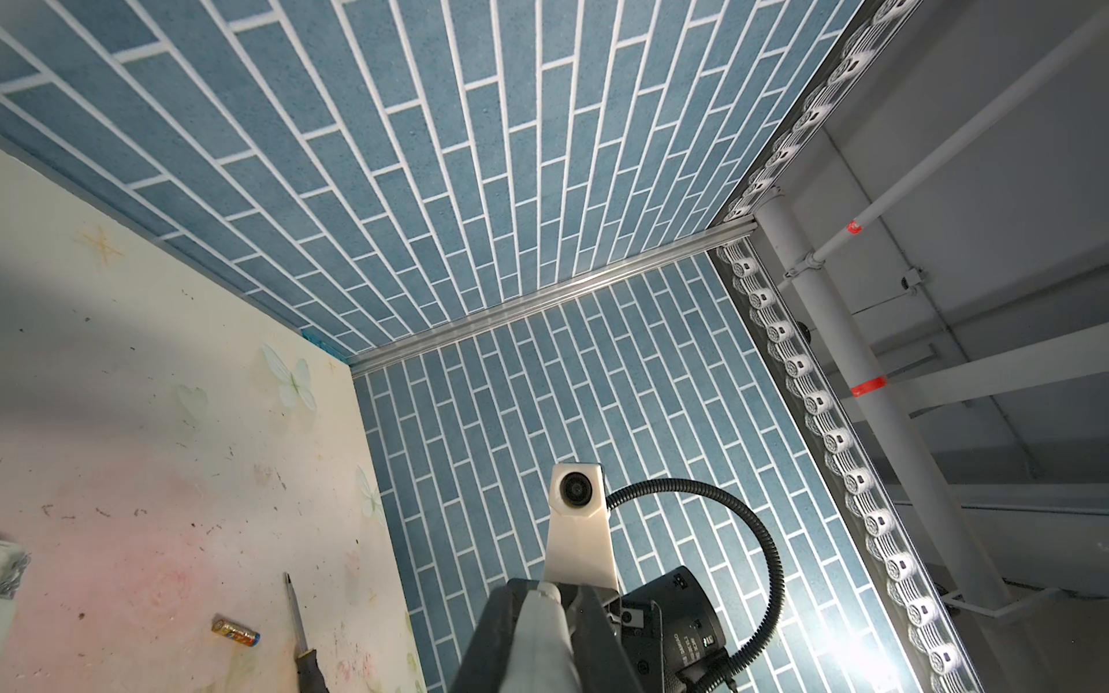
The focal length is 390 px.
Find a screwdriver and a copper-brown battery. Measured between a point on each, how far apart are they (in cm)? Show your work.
Screwdriver: at (306, 658), depth ≈ 39.0 cm
Copper-brown battery: at (229, 629), depth ≈ 32.2 cm
Offset in the image plane ≈ 7.2 cm
Depth offset = 39.0 − 32.2 = 6.8 cm
Straight-line distance = √(offset in the image plane² + depth offset²) = √(7.2² + 6.8²) = 9.9 cm
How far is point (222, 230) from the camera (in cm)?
44.0
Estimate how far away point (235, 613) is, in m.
0.340
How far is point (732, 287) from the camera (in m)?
0.880
